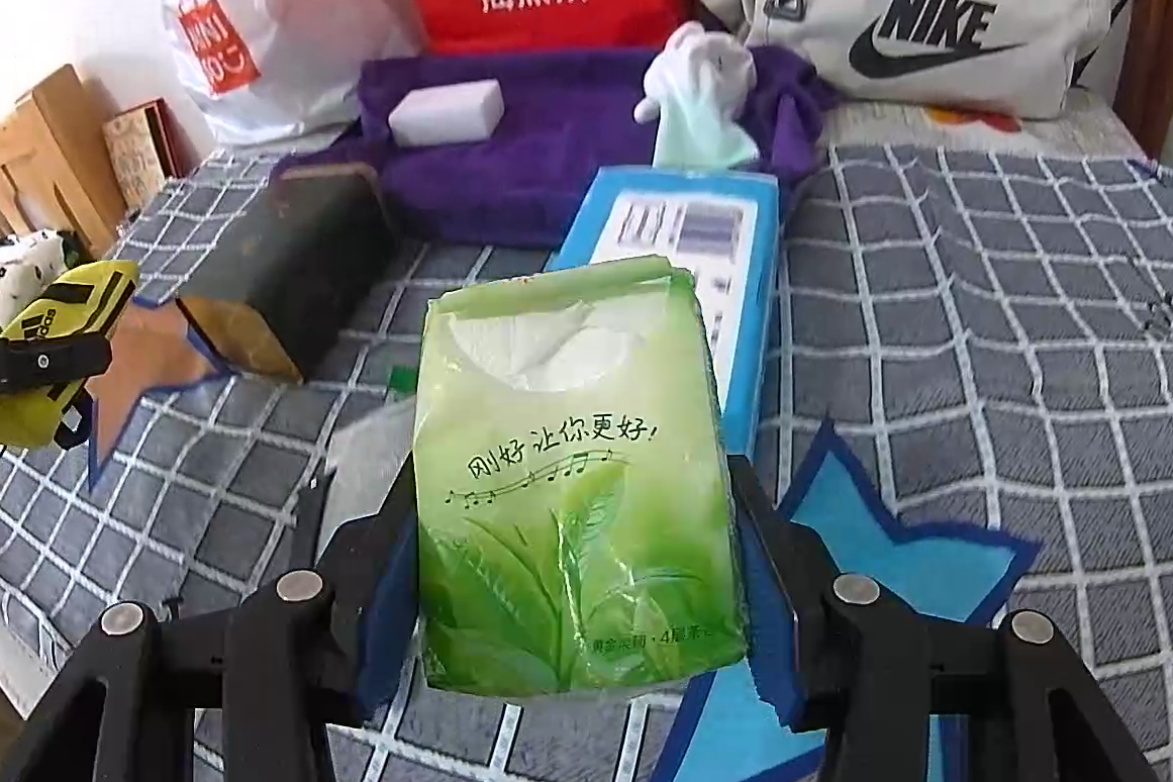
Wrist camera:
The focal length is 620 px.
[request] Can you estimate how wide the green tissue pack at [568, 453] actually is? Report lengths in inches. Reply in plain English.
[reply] For the green tissue pack at [568, 453], the width is 1.9 in.
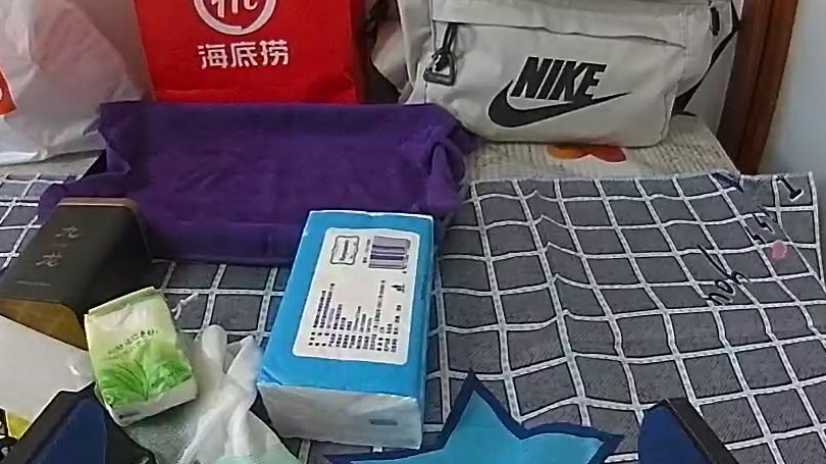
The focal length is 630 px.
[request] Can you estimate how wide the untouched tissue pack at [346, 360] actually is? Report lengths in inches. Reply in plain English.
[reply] For the untouched tissue pack at [346, 360], the width is 3.5 in.
